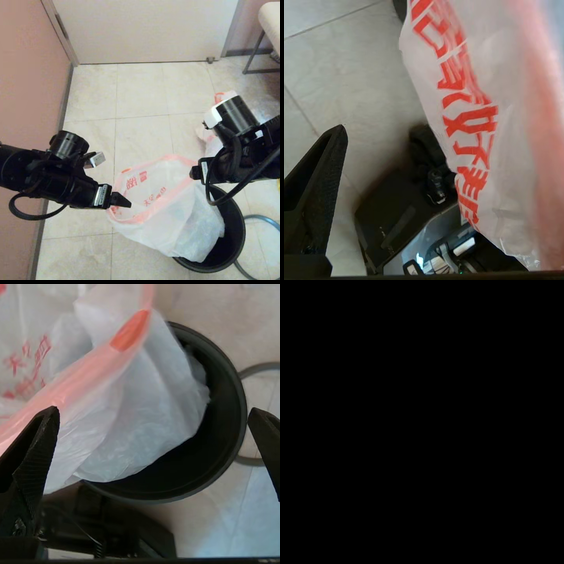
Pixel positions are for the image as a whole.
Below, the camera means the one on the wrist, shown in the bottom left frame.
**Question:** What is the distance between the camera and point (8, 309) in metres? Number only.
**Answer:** 0.492

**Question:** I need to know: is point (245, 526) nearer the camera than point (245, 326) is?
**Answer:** No.

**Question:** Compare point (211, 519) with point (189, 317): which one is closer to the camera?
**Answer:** point (189, 317)

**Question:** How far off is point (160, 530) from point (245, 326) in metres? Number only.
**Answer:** 0.532

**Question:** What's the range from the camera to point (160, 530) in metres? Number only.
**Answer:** 0.674

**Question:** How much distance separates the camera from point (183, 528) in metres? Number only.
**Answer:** 0.701

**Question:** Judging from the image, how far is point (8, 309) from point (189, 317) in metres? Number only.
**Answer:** 0.357

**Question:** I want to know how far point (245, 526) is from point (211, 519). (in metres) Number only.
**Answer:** 0.104

